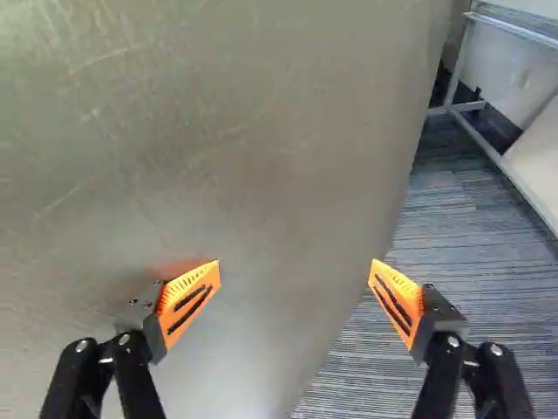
The estimated depth of the spot at (65, 394) from the camera is 7.8 centimetres.
Measured from the camera, the spot at (506, 181) is 113.9 centimetres away.
The distance between the camera and the spot at (132, 345) comes out to 10.0 centimetres.
From the camera's viewpoint, the farther of the spot at (469, 66) and the spot at (496, 73) is the spot at (469, 66).
